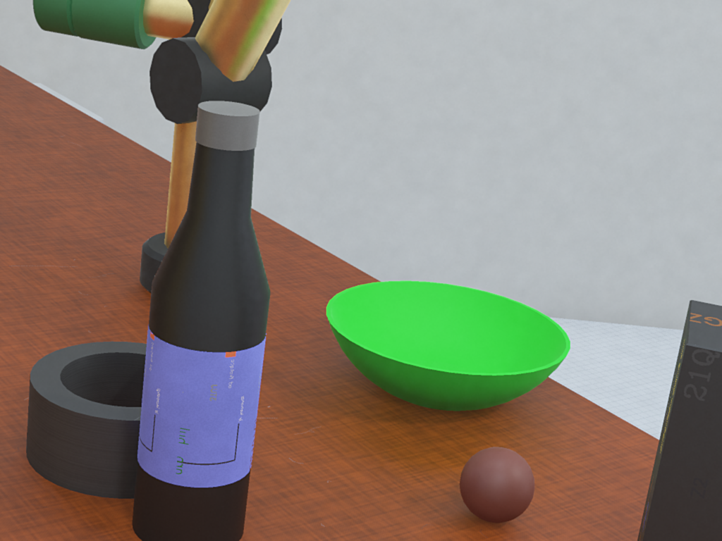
nearest to cam (point (373, 91)|the bowl seen at (445, 342)):
the bowl seen at (445, 342)
depth excess of point (132, 79) over the bottle seen at (205, 346):
2.72 m
range delta point (667, 315) minus the ball seen at (497, 484):
2.94 m
point (36, 492) distance from lens:
0.76 m
point (438, 92) range from camera:
3.46 m
estimated depth of point (543, 10):
3.41 m
